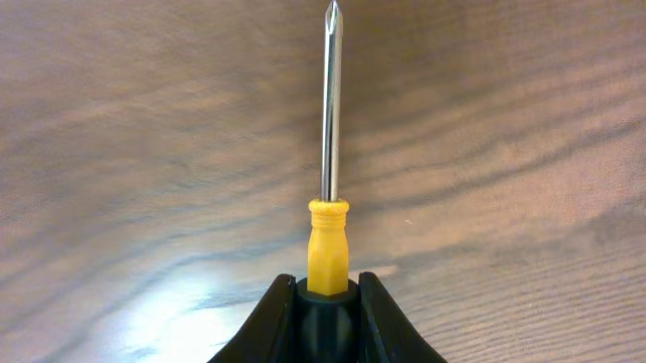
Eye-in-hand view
Checking: how far is pixel (142, 161) from my camera right now?

153 mm, roughly.

Pixel (463, 209) — depth?

Its depth is about 162 mm.

What's the 3D distance pixel (125, 178) to pixel (500, 324)?

Straight line: 200 mm.

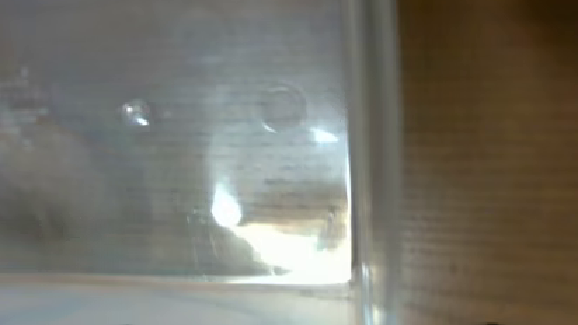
Checking: how far is pixel (365, 212) from my camera right now?

186 mm, roughly.

Pixel (98, 70) — depth?

Its depth is about 188 mm.

What's the 3D distance pixel (376, 38) to pixel (65, 86)?

Straight line: 128 mm.

